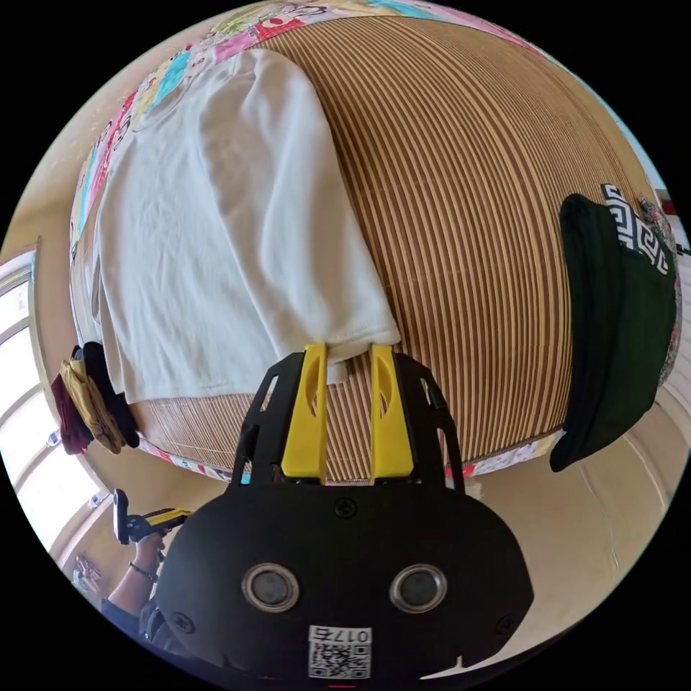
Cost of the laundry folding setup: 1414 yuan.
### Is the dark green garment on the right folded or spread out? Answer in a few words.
It's folded.

### quick q: the striped mat at <468, 216> farther from cam than the white long sleeve shirt at <209, 223>?
No.

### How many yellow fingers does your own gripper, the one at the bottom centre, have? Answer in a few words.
Two yellow fingers.

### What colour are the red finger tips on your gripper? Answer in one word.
Yellow

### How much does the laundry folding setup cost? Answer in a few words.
1414 yuan

